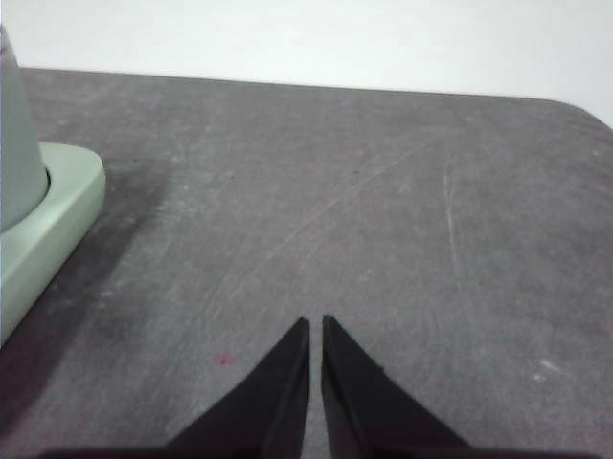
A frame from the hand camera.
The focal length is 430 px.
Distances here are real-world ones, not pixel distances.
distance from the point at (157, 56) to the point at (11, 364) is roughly 53.9 centimetres
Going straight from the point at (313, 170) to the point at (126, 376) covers 26.8 centimetres.
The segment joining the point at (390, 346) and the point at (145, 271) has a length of 17.3 centimetres.
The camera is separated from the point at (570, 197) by 42.6 centimetres.
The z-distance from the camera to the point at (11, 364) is 23.3 centimetres.
